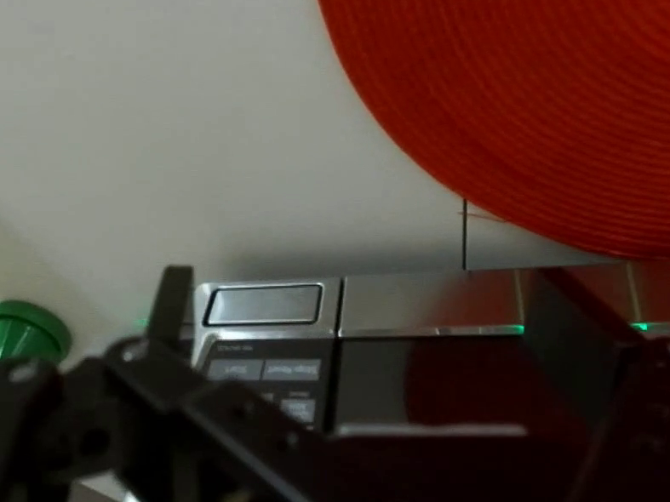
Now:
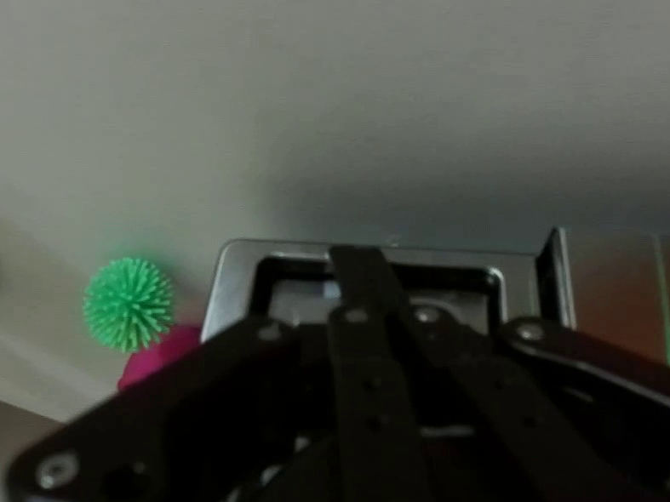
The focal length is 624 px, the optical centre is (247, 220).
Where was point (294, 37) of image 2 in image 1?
[220, 180]
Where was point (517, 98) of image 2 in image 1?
[321, 200]
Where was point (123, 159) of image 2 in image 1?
[149, 248]
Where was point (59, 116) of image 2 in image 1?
[116, 226]
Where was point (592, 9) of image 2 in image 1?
[331, 160]
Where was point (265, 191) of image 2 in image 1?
[223, 261]
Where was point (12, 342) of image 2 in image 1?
hidden
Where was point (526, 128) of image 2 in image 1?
[331, 214]
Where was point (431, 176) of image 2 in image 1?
[300, 244]
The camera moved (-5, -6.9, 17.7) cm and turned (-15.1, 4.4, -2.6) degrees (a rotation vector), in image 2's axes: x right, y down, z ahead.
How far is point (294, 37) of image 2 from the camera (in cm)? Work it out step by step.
Match in image 1: (220, 180)
Lens distortion: small
Without the rotation = (220, 180) rotated by (15.1, -4.4, 2.6) degrees = (175, 5)
Parallax in x = 175 - 294 = -119 px
Pixels from centre = 175 - 247 = -72 px
Depth = (focal length × move right - pixels from centre × move ahead) / parallax = (624 × (-5) - (-72) × 17.7) / (-119) = (-3120 - (-1274.4)) / (-119) = -1845.6 / (-119) = 15.5 cm
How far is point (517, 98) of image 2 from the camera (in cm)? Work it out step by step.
Match in image 1: (321, 200)
Lens distortion: small
Without the rotation = (321, 200) rotated by (15.1, -4.4, 2.6) degrees = (279, 33)
Parallax in x = 279 - 517 = -238 px
Pixels from centre = 279 - 247 = 32 px
Depth = (focal length × move right - pixels from centre × move ahead) / parallax = (624 × (-5) - 32 × 17.7) / (-238) = (-3120 - 566.4) / (-238) = -3686.4 / (-238) = 15.5 cm
